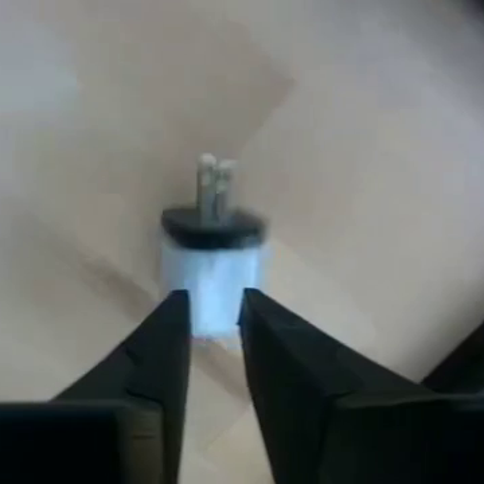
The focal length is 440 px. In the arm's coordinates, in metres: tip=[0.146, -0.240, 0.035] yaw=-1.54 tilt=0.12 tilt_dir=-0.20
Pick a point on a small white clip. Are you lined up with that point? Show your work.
Small white clip: at (214, 270)
Spot straight below the gripper: (217, 289)
Offset right in the picture ≈ -0.001 m
Offset up in the picture ≈ 0.006 m
Picture right, in the arm's axes = (cos(yaw), sin(yaw)) = (cos(-1.54), sin(-1.54)) = (0.031, -1.000)
Picture up, in the arm's axes = (-sin(yaw), cos(yaw)) = (1.000, 0.031)
Move = offset right × picture right + offset up × picture up = -0.001 × (0.031, -1.000) + 0.006 × (1.000, 0.031) = (0.006, 0.001) m
Goal = tip + move = (0.146, -0.240) + (0.006, 0.001) = (0.152, -0.239) m
Distance to move = √(0.006² + 0.001²) = 0.006 m
Lined up (within 0.02 m)? 0.006 < 0.02, so yes
